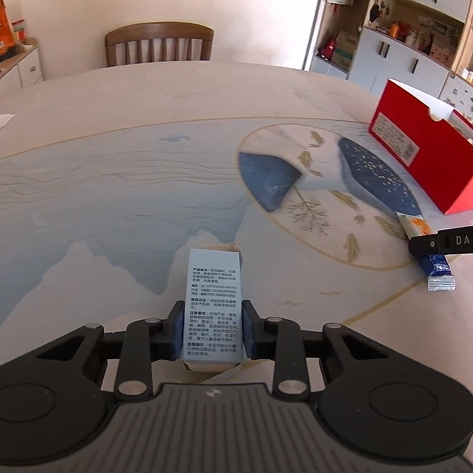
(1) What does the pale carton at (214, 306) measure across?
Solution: 2.9cm
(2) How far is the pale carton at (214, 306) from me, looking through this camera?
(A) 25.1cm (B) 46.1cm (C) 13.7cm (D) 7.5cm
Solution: C
